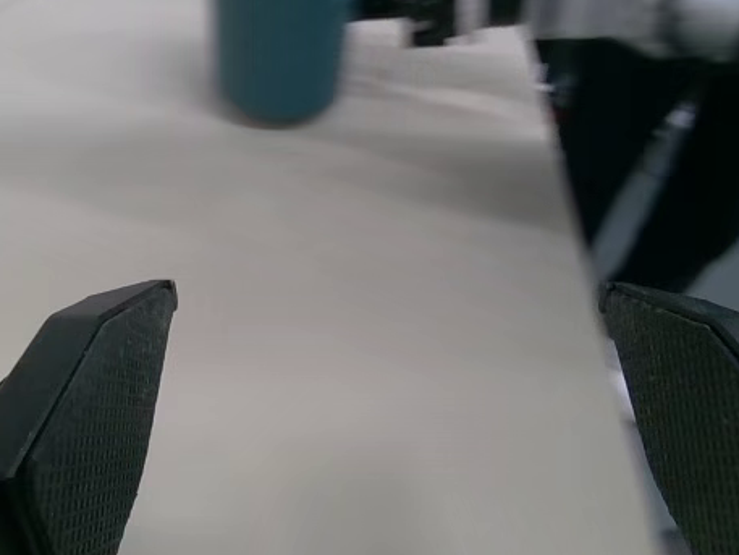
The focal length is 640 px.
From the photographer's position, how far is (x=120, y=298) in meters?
0.086

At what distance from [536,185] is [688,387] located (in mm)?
268

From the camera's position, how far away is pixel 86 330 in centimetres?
7.3

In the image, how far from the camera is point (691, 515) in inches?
3.14

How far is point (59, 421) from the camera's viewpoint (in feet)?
0.206

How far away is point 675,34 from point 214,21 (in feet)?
0.772

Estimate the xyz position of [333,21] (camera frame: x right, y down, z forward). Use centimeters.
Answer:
(-1.8, -13.0, 32.0)

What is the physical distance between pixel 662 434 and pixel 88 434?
0.072m

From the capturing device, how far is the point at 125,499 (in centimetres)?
7.9

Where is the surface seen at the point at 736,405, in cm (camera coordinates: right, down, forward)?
(4.1, 1.4, 7.3)

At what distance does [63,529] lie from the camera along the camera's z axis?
0.209ft

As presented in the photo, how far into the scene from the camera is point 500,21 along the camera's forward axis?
1.162 feet

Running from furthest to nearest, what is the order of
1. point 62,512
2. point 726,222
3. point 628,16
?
point 726,222 > point 628,16 > point 62,512

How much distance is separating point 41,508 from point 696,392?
75 mm

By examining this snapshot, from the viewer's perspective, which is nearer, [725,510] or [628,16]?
[725,510]

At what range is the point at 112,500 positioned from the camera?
7.5cm

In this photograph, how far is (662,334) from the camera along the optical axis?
0.292 feet

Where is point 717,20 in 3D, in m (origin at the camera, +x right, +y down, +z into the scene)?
(0.167, -0.124, 0.309)

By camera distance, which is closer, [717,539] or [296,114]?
[717,539]

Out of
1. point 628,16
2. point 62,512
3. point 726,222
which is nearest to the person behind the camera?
point 62,512

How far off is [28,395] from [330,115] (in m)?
0.321
